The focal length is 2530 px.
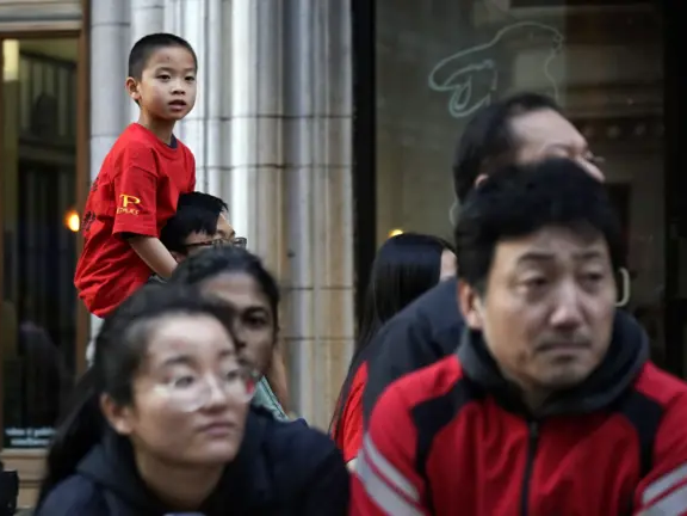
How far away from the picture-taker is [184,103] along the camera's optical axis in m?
9.03

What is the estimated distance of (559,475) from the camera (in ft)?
13.7

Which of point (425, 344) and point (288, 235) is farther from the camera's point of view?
point (288, 235)

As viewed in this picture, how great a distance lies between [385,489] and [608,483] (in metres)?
0.40

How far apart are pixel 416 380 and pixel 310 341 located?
946 cm

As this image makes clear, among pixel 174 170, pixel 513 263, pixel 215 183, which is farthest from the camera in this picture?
pixel 215 183

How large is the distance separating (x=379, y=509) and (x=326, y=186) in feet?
31.7

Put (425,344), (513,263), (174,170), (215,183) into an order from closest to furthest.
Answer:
1. (513,263)
2. (425,344)
3. (174,170)
4. (215,183)

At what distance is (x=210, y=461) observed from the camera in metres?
4.46

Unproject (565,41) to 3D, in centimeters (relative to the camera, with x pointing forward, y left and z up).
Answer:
(1491, -131, 127)

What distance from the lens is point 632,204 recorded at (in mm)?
14878

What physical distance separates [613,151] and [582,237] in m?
10.9

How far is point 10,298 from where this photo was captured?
15279 mm

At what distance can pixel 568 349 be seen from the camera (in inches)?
161

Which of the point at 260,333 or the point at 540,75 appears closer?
the point at 260,333

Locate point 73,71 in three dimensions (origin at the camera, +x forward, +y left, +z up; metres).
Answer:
(15.07, 1.61, 1.11)

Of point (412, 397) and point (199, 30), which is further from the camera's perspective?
point (199, 30)

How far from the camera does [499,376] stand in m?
4.28

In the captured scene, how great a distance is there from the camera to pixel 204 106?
13825mm

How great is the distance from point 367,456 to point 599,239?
0.62 m

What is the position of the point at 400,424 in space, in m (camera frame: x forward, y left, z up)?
(4.35, -0.10, -0.29)

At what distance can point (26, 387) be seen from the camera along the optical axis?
606 inches

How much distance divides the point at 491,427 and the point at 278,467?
61 cm
